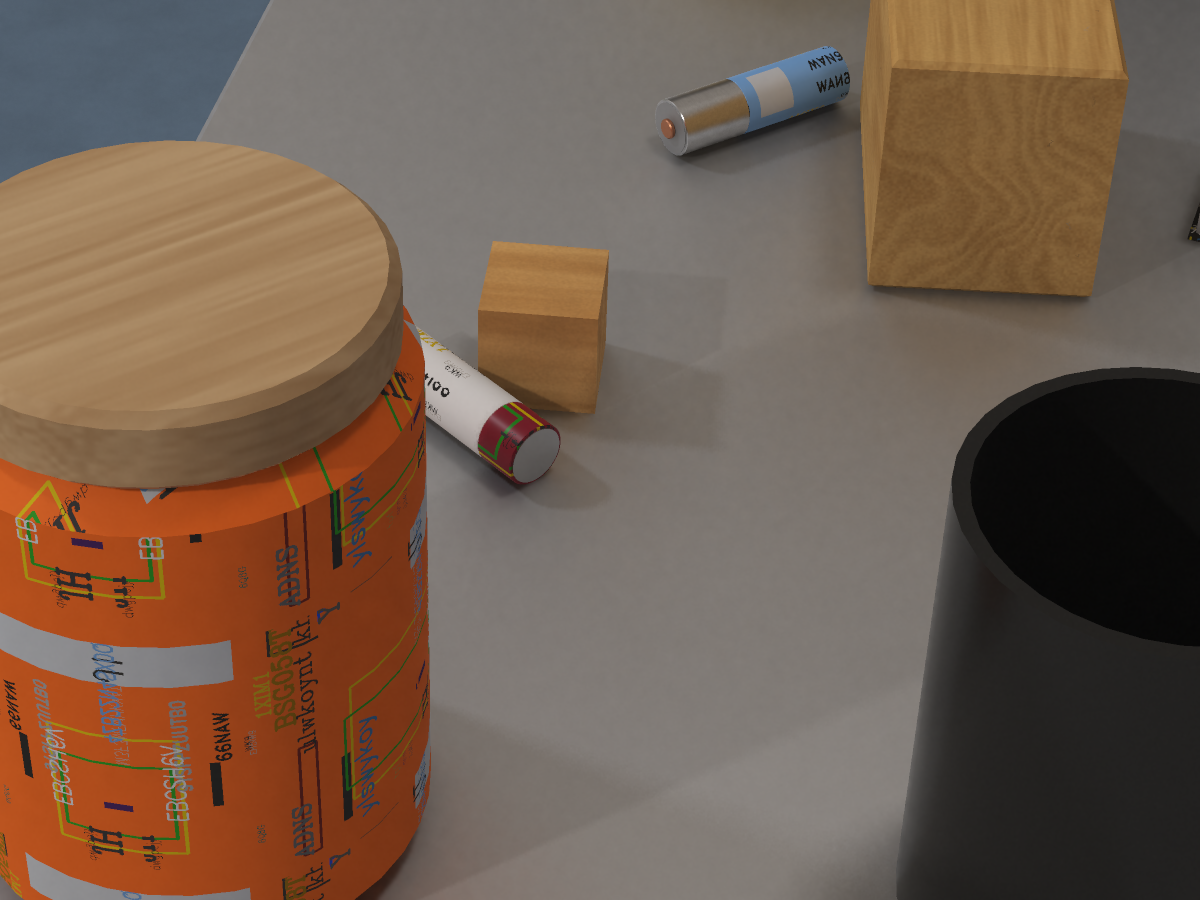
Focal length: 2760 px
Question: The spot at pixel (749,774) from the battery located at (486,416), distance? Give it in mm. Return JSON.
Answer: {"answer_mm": 104}

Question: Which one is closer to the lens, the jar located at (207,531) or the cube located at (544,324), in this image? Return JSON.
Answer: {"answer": "jar"}

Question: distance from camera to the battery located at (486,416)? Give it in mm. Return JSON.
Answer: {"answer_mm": 578}

